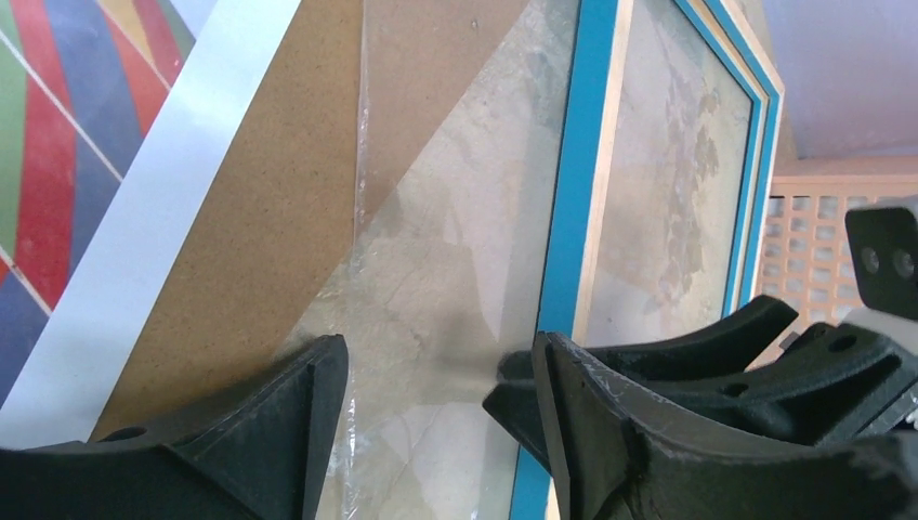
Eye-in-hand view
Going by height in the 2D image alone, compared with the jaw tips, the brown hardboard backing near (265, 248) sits higher.
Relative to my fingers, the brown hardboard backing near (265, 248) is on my left.
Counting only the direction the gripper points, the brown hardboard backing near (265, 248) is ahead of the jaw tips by 0.4 inches.
